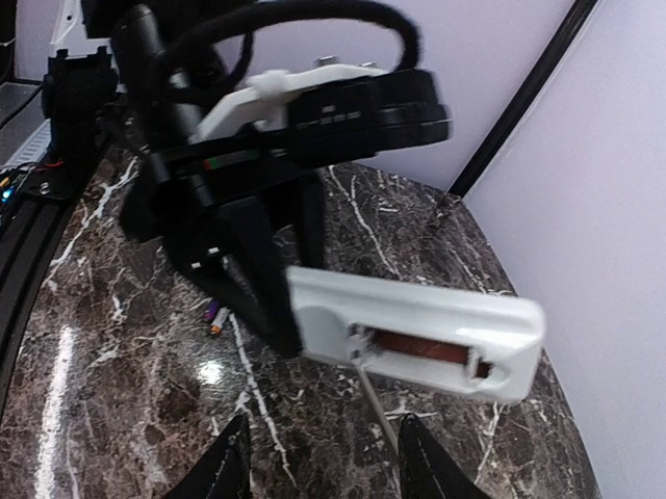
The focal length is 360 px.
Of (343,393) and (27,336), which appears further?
(343,393)

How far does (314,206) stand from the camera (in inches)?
6.69

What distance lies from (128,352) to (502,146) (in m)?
0.80

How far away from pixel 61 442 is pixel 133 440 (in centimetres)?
5.9

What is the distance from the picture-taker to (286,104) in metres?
0.12

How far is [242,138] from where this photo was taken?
0.472ft

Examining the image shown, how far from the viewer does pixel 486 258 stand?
630mm

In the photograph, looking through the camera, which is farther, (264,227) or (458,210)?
(458,210)

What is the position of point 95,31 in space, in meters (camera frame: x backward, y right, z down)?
(-0.152, -0.134, -0.129)

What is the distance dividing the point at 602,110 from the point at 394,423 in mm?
631

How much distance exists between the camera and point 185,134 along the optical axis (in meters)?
0.15

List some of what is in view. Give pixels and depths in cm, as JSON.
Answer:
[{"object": "remote", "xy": [416, 331], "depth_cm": 13.1}]

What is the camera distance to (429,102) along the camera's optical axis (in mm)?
98

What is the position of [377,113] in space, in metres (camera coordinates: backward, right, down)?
(-0.096, 0.015, -0.039)

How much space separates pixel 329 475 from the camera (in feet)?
0.86

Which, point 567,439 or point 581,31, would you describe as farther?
point 581,31

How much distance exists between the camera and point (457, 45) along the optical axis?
1.851 feet
